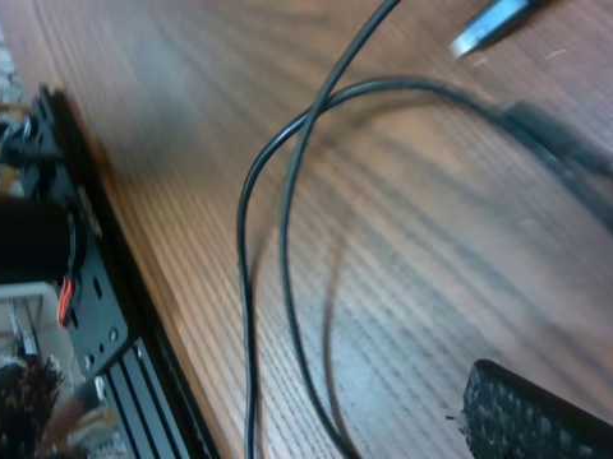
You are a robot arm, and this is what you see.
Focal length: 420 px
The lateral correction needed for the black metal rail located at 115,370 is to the left.
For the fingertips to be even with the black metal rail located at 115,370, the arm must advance 14.0 centimetres.
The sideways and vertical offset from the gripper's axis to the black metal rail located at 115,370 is 10.2 centimetres left and 13.1 centimetres down.
